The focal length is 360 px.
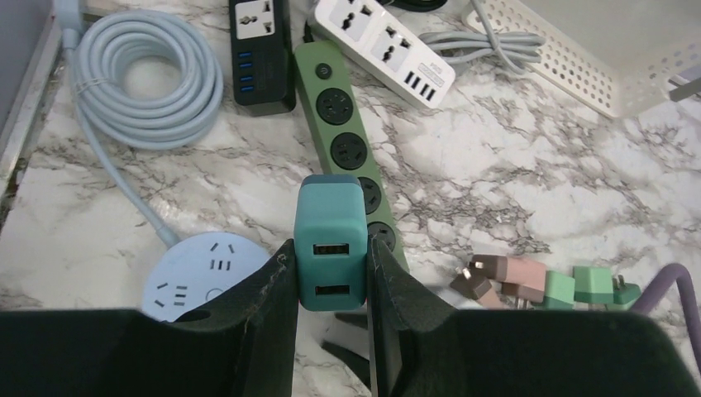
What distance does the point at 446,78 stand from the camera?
378 millimetres

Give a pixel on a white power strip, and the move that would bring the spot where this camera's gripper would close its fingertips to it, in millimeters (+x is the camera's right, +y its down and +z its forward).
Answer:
(388, 45), offset (41, -172, 200)

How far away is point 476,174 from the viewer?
428 millimetres

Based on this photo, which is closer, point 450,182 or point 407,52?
point 407,52

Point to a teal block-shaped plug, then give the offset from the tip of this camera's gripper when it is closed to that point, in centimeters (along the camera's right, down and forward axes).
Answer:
[331, 207], offset (-0.2, -1.7, -1.2)

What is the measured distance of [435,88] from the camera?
37.7cm

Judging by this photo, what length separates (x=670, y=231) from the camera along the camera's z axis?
21.36 inches

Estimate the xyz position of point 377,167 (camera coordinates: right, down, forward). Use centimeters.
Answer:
(2.5, -3.8, 38.6)

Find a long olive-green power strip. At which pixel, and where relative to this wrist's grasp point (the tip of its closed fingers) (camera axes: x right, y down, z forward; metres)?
(343,124), offset (-0.003, -0.094, 0.196)

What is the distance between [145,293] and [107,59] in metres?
0.183

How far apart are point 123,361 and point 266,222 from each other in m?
0.314

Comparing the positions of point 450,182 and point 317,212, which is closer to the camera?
point 317,212

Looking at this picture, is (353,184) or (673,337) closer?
(353,184)

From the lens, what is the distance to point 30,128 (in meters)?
0.288

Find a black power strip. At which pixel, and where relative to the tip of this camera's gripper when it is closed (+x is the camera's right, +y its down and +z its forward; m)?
(260, 50), offset (-0.076, -0.154, 0.167)

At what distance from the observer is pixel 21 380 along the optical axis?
30 mm

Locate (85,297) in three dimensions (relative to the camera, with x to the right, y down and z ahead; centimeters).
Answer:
(-21.7, 7.6, 28.6)

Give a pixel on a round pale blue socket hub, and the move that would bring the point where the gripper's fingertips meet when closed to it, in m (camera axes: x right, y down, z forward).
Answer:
(202, 273), offset (-0.116, 0.039, 0.141)

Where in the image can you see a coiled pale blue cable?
[145, 78]

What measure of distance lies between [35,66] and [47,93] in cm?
2.8

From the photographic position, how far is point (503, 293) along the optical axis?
42.0cm

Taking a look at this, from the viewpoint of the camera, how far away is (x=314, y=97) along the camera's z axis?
339mm

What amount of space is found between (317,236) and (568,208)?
45.7cm
